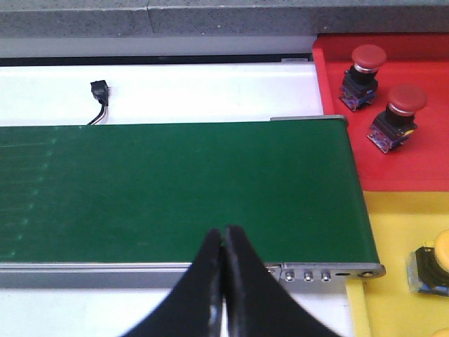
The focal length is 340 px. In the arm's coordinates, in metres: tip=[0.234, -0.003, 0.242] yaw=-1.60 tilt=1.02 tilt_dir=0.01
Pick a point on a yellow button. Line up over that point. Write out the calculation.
Yellow button: pixel (442, 241)
Where the gripper would land: below the picture
Offset right in the picture: about 0.155 m
Offset up in the picture: about 0.068 m
Picture right, in the arm's axes = (cos(yaw), sin(yaw)) = (cos(-1.60), sin(-1.60)) = (-0.029, -1.000)
Picture up, in the arm's axes = (-sin(yaw), cos(yaw)) = (1.000, -0.029)
Move = offset right * picture right + offset up * picture up = 0.155 * (-0.029, -1.000) + 0.068 * (1.000, -0.029) = (0.064, -0.157) m
Goal = tip + move = (0.234, -0.003) + (0.064, -0.157) = (0.298, -0.160) m
Length of the move = sqrt(0.064^2 + (-0.157)^2) = 0.170 m
Lined up already (within 0.02 m)? 0.170 >= 0.02, so no
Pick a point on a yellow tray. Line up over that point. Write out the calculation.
Yellow tray: pixel (407, 219)
Where the gripper would land: below the picture
Offset right in the picture: about 0.169 m
Offset up in the picture: about 0.124 m
Picture right, in the arm's axes = (cos(yaw), sin(yaw)) = (cos(-1.60), sin(-1.60)) = (-0.029, -1.000)
Picture up, in the arm's axes = (-sin(yaw), cos(yaw)) = (1.000, -0.029)
Move = offset right * picture right + offset up * picture up = 0.169 * (-0.029, -1.000) + 0.124 * (1.000, -0.029) = (0.119, -0.173) m
Goal = tip + move = (0.234, -0.003) + (0.119, -0.173) = (0.353, -0.176) m
Length of the move = sqrt(0.119^2 + (-0.173)^2) = 0.210 m
Lined up already (within 0.02 m)? 0.210 >= 0.02, so no
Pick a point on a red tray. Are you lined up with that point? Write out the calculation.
Red tray: pixel (417, 166)
Where the gripper would land: below the picture
Offset right in the picture: about 0.200 m
Offset up in the picture: about 0.188 m
Picture right, in the arm's axes = (cos(yaw), sin(yaw)) = (cos(-1.60), sin(-1.60)) = (-0.029, -1.000)
Picture up, in the arm's axes = (-sin(yaw), cos(yaw)) = (1.000, -0.029)
Move = offset right * picture right + offset up * picture up = 0.200 * (-0.029, -1.000) + 0.188 * (1.000, -0.029) = (0.182, -0.205) m
Goal = tip + move = (0.234, -0.003) + (0.182, -0.205) = (0.416, -0.208) m
Length of the move = sqrt(0.182^2 + (-0.205)^2) = 0.274 m
Lined up (within 0.02 m)? 0.274 >= 0.02, so no
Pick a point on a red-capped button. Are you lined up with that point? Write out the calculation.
Red-capped button: pixel (370, 56)
Where the gripper would land: below the picture
Offset right in the picture: about 0.156 m
Offset up in the picture: about 0.288 m
Picture right, in the arm's axes = (cos(yaw), sin(yaw)) = (cos(-1.60), sin(-1.60)) = (-0.029, -1.000)
Picture up, in the arm's axes = (-sin(yaw), cos(yaw)) = (1.000, -0.029)
Move = offset right * picture right + offset up * picture up = 0.156 * (-0.029, -1.000) + 0.288 * (1.000, -0.029) = (0.283, -0.164) m
Goal = tip + move = (0.234, -0.003) + (0.283, -0.164) = (0.517, -0.167) m
Length of the move = sqrt(0.283^2 + (-0.164)^2) = 0.327 m
Lined up (within 0.02 m)? 0.327 >= 0.02, so no
